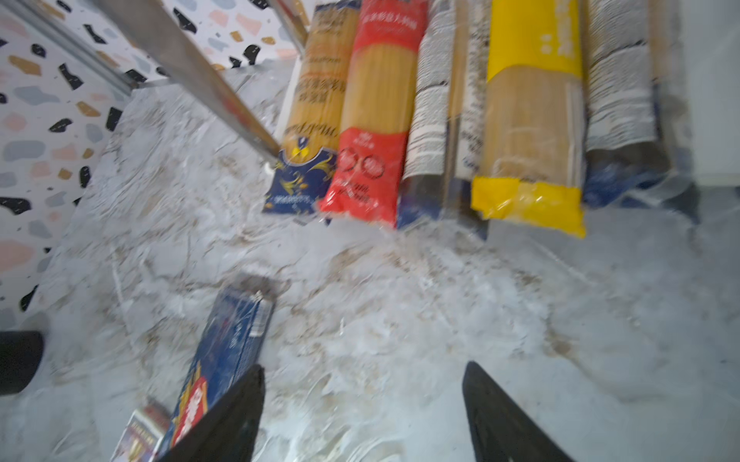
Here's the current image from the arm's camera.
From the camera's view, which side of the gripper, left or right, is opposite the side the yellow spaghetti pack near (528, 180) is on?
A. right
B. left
B
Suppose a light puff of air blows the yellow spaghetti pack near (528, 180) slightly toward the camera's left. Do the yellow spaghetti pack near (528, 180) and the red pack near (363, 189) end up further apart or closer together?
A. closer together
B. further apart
A
